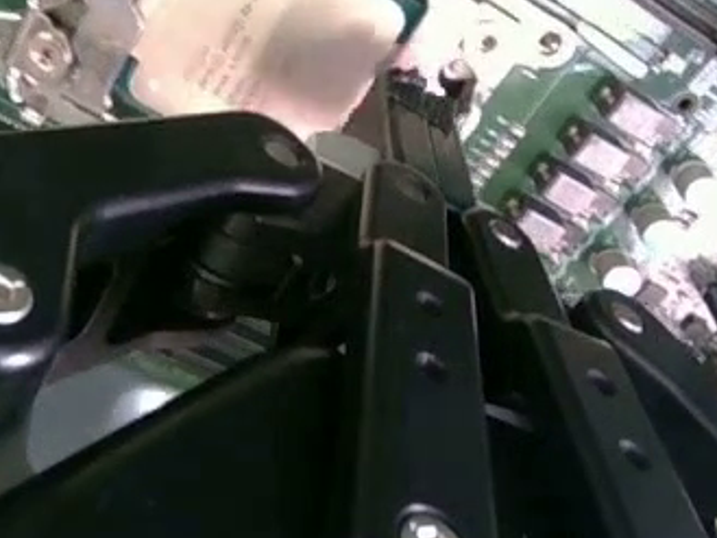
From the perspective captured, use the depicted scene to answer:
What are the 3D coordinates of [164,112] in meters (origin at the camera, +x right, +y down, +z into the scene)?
(-0.037, -0.030, 0.164)

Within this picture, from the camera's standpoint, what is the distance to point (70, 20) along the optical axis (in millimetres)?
156

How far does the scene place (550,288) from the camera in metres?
0.122

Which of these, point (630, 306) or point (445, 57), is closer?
point (630, 306)

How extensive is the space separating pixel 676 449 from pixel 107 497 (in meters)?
0.072

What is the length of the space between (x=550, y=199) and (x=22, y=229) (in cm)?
12.1

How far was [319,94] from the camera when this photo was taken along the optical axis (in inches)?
6.35

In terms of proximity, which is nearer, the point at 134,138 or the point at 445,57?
the point at 134,138

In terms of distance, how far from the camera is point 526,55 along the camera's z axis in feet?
0.542

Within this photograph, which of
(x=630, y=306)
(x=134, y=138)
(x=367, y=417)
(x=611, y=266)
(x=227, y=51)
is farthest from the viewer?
(x=611, y=266)

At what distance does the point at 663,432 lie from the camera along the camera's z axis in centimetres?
11.1

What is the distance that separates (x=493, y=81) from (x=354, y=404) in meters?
0.101

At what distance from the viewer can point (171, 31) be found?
15.4cm

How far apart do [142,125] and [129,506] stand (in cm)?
5.2

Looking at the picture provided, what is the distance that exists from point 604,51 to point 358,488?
0.123 m

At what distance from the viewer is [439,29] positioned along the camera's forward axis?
0.510 ft

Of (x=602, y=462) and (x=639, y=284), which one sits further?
(x=639, y=284)

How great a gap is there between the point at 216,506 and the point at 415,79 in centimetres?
10.6

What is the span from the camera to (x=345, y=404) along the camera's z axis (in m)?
0.082

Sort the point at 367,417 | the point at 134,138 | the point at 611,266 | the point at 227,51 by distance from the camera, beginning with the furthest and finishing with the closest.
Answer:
the point at 611,266 → the point at 227,51 → the point at 134,138 → the point at 367,417

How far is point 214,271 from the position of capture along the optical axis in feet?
0.361

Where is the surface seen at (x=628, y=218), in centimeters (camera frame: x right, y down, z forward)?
(5.9, -1.1, 18.9)

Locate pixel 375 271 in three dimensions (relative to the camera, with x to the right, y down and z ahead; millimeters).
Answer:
(2, 0, 98)
